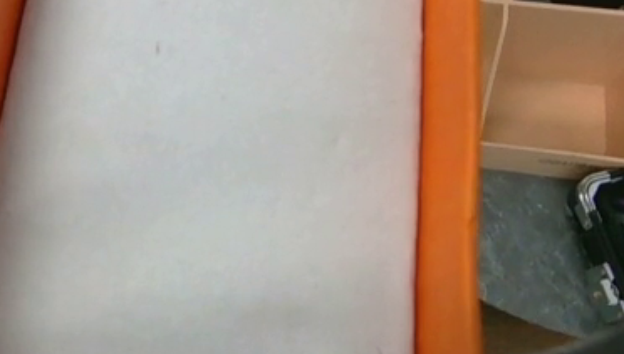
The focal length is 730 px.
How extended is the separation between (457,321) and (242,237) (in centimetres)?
2.1

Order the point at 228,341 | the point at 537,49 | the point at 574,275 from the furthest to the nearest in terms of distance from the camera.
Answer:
the point at 537,49 → the point at 574,275 → the point at 228,341

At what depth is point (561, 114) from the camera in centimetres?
45.2

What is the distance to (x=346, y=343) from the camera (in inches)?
2.81

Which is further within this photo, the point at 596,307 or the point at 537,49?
the point at 537,49

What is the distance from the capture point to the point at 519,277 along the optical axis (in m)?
0.102

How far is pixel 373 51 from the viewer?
0.253 ft

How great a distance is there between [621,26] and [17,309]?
1.259ft

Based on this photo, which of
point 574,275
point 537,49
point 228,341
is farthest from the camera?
point 537,49

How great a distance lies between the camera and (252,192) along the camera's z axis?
7.3 cm

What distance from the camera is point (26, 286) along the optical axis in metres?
0.071

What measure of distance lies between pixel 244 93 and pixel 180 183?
12mm

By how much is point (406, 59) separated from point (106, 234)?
0.036 meters

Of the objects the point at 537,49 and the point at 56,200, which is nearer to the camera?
the point at 56,200

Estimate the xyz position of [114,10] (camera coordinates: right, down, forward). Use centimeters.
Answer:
(-2.2, -1.8, 7.6)

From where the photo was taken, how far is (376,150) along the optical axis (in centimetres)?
7.5

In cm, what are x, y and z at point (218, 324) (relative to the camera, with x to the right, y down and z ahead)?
(-0.9, 1.4, 7.1)

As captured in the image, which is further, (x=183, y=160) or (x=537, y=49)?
(x=537, y=49)

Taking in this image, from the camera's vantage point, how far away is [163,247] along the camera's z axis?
0.072 metres

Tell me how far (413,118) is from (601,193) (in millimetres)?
365

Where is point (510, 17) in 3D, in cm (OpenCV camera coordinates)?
(10.2, -8.4, 39.2)

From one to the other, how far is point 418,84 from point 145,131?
29mm

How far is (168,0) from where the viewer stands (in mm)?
76
